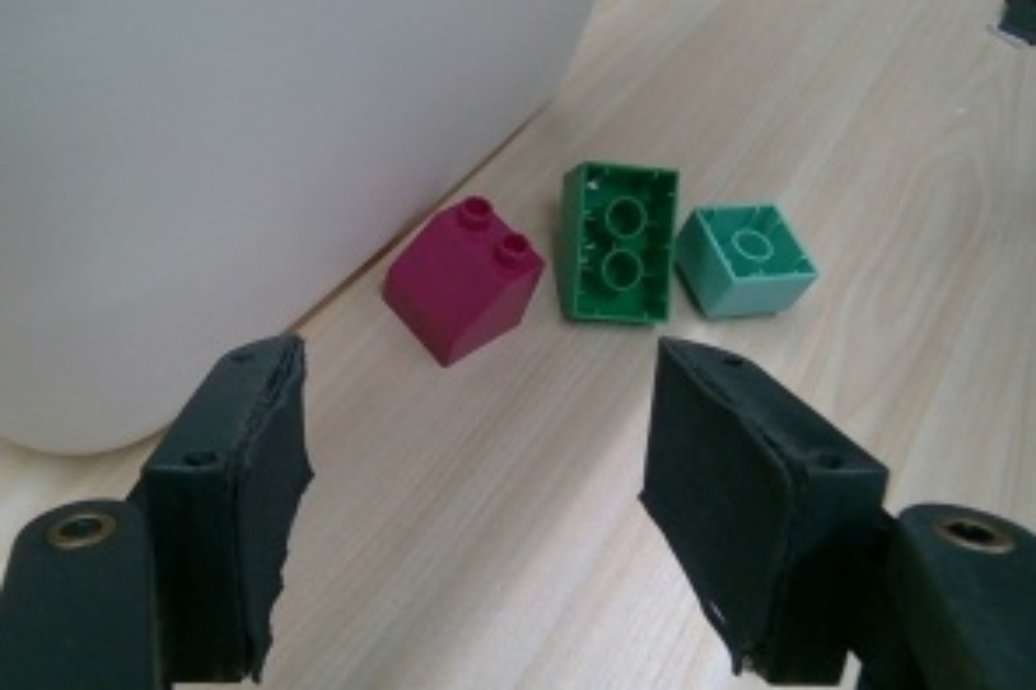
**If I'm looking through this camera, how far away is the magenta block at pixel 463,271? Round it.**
About 21 centimetres.

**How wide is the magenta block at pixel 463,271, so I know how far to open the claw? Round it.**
About 4 centimetres.

